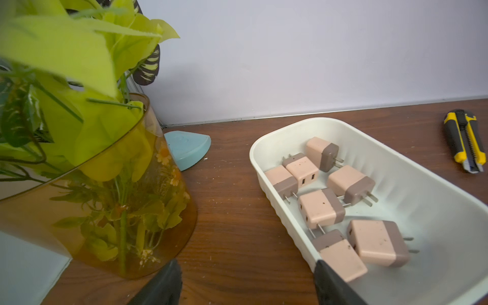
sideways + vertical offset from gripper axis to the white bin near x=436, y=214 20.5 cm right, 3.6 cm down
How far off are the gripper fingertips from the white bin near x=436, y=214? 22.3 cm
